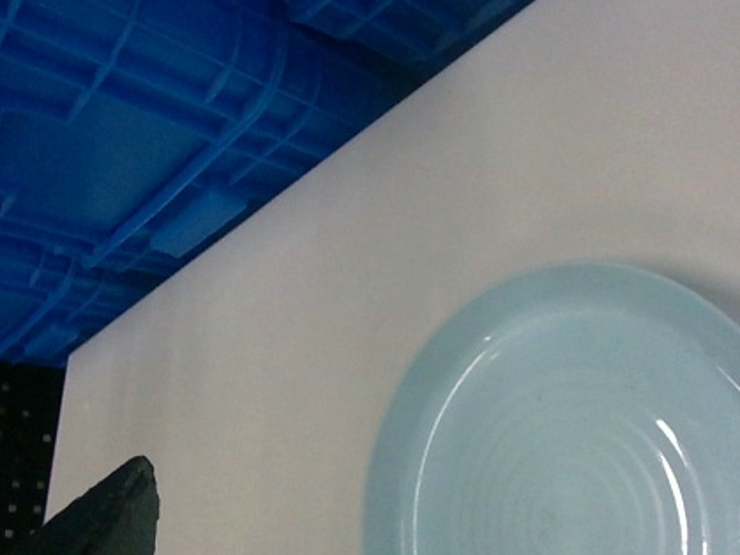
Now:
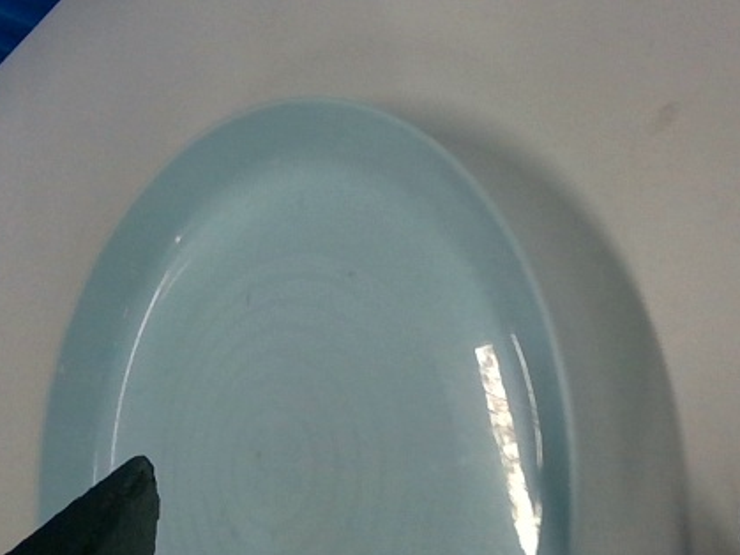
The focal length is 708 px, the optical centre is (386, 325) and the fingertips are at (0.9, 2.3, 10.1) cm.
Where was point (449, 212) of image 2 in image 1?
[718, 352]
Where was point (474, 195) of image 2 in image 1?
out of view
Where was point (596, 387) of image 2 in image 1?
out of view
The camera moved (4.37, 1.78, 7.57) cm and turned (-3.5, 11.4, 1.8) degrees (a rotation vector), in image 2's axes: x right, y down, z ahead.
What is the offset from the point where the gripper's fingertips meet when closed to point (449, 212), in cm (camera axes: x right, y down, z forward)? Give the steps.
In image 1: (718, 352)
Lens distortion: small
With the camera's turn undone = (718, 352) rotated by (3.5, -11.4, -1.8) degrees = (559, 301)
Parallax in x = 559 − 449 = 110 px
Pixels from centre = 559 − 386 = 173 px
Depth = (focal length × move right − pixels from centre × move ahead) / parallax = (708 × 4.37 − 173 × 7.57) / 110 = (3093.96 − 1309.61) / 110 = 1784.35 / 110 = 16.2 cm
Right of the camera = (x − centre x) × depth / focal length = (449 − 386) × 16.2 / 708 = 1.4 cm
Down from the camera = (y − centre y) × depth / focal length = (212 − 325) × 16.2 / 708 = -2.6 cm
From the fingertips = (right, down, depth) − fingertips = (1.4, -2.6, 16.2) − (0.9, 2.3, 10.1) = (0.5, -4.9, 6.1) cm
Between the fingers? no
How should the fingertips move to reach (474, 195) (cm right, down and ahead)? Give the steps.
In image 1: out of view, so can't triangulate
Depth ≈ 15.6 cm
Right of the camera = (x − centre x) × depth / focal length = (474 − 386) × 15.6 / 708 = 1.9 cm
Down from the camera = (y − centre y) × depth / focal length = (195 − 325) × 15.6 / 708 = -2.9 cm
From the fingertips = (right, down, depth) − fingertips = (1.9, -2.9, 15.6) − (0.9, 2.3, 10.1) = (1.0, -5.2, 5.5) cm
Between the fingers? no
